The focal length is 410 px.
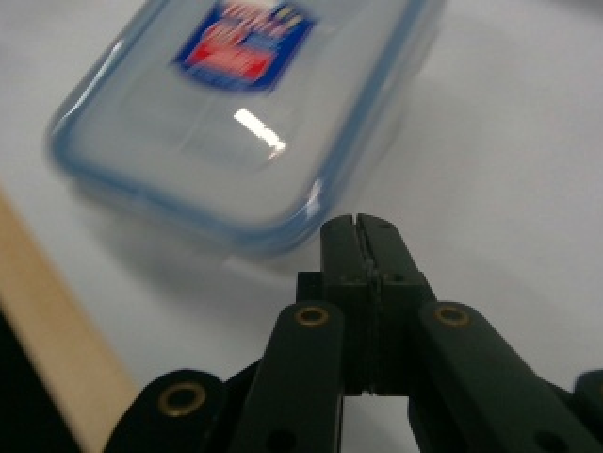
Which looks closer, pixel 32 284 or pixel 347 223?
pixel 347 223

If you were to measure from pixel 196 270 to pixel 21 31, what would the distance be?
0.189 metres

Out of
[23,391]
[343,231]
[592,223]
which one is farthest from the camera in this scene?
[23,391]

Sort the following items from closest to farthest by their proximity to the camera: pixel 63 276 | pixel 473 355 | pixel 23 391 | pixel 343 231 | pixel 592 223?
pixel 473 355 → pixel 343 231 → pixel 592 223 → pixel 63 276 → pixel 23 391

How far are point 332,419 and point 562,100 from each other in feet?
0.527

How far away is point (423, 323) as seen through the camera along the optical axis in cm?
6.8

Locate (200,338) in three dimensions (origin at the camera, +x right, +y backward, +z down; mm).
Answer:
(-35, -146, 39)

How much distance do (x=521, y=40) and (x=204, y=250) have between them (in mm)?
158

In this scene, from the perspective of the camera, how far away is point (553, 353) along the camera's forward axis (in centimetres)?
12.1

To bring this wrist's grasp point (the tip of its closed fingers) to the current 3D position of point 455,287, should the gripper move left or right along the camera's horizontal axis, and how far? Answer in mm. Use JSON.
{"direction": "right", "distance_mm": 38}

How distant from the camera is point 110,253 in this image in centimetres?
16.7

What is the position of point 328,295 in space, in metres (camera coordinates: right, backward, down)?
(0.005, -0.078, 0.013)

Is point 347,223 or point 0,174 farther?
point 0,174

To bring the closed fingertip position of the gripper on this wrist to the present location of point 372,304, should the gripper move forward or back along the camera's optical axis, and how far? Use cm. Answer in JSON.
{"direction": "back", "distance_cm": 3.5}

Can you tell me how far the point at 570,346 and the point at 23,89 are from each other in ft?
0.872

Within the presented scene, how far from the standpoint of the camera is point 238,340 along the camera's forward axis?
5.62 inches

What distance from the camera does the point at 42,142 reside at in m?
0.198

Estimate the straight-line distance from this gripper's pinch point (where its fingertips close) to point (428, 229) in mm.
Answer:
46

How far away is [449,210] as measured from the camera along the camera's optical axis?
0.478 ft

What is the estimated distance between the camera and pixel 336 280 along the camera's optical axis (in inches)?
3.11

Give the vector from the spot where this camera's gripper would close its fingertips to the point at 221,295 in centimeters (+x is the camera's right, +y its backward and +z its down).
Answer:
(-4.3, -3.8, 1.9)

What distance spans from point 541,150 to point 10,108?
246mm

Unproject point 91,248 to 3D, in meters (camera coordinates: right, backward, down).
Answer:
(-0.085, -0.170, 0.009)

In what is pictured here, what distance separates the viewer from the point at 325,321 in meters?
0.070

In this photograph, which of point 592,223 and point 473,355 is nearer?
point 473,355

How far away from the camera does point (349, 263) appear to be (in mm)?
85

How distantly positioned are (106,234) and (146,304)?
0.037 m
